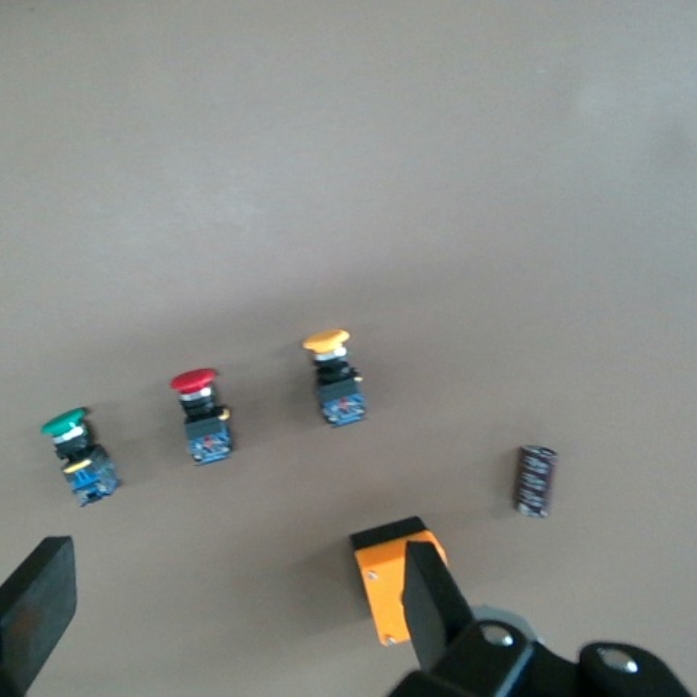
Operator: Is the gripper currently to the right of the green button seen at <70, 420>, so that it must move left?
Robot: Yes
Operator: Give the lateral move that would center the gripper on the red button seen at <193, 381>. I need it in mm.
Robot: The off-center distance of the red button seen at <193, 381> from the gripper centerline is 61 millimeters to the left.
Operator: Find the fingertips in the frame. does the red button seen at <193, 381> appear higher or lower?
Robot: In the frame, the red button seen at <193, 381> appears higher than the fingertips.
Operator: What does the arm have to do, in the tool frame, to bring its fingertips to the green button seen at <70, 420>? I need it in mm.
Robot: In the end effector's frame, the offset from the fingertips to the green button seen at <70, 420> is 166 millimeters to the left, 35 millimeters down and 312 millimeters forward.
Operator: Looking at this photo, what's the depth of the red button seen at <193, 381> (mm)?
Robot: Measured from the camera, the red button seen at <193, 381> is 478 millimeters away.
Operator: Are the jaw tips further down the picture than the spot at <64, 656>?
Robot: No.
